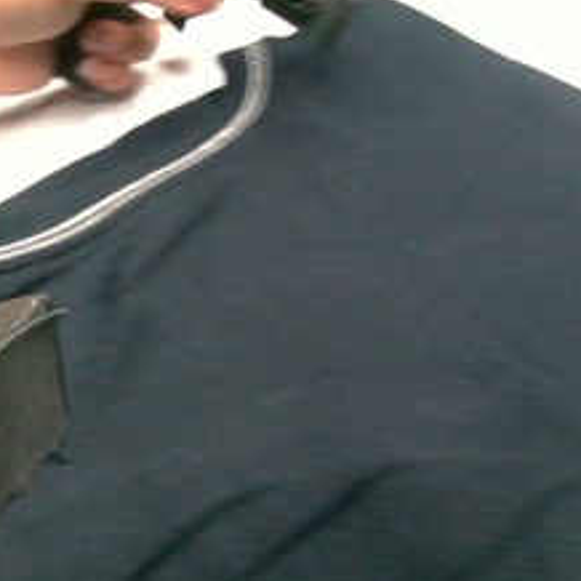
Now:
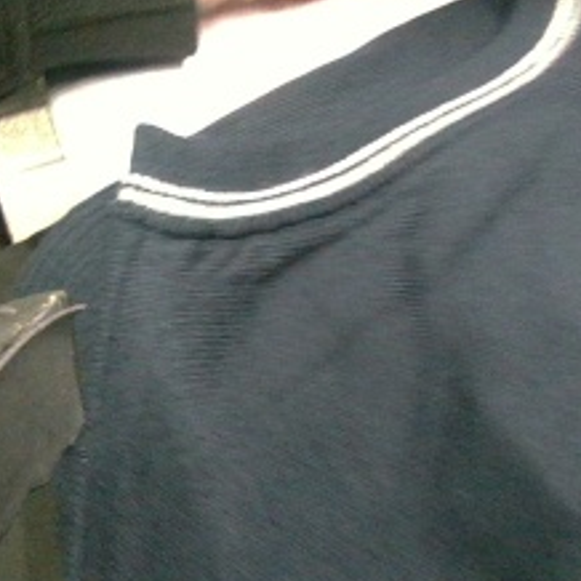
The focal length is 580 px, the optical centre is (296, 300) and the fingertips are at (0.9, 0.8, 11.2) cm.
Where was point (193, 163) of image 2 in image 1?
out of view
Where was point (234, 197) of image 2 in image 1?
out of view
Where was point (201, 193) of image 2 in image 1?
out of view
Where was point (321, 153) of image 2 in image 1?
[52, 216]
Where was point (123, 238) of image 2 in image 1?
out of view
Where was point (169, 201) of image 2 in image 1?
out of view
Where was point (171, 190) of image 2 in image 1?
out of view
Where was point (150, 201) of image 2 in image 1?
out of view
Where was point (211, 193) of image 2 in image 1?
out of view
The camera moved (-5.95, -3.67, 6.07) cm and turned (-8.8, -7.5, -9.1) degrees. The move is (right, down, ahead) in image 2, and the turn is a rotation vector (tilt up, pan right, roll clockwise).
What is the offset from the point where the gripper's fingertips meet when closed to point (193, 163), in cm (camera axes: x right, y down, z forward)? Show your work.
In image 1: out of view, so can't triangulate
Depth by eye ≈ 14.5 cm
Right of the camera = (x - centre x) × depth / focal length = (193 - 296) × 14.5 / 580 = -2.6 cm
Down from the camera = (y - centre y) × depth / focal length = (163 - 300) × 14.5 / 580 = -3.4 cm
From the fingertips = (right, down, depth) - fingertips = (-2.6, -3.4, 14.5) - (0.9, 0.8, 11.2) = (-3.5, -4.2, 3.3) cm
Between the fingers? no
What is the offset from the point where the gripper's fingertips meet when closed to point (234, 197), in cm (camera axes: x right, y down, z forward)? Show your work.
In image 1: out of view, so can't triangulate
Depth by eye ≈ 14.2 cm
Right of the camera = (x - centre x) × depth / focal length = (234 - 296) × 14.2 / 580 = -1.5 cm
Down from the camera = (y - centre y) × depth / focal length = (197 - 300) × 14.2 / 580 = -2.5 cm
From the fingertips = (right, down, depth) - fingertips = (-1.5, -2.5, 14.2) - (0.9, 0.8, 11.2) = (-2.4, -3.3, 3.0) cm
Between the fingers? no
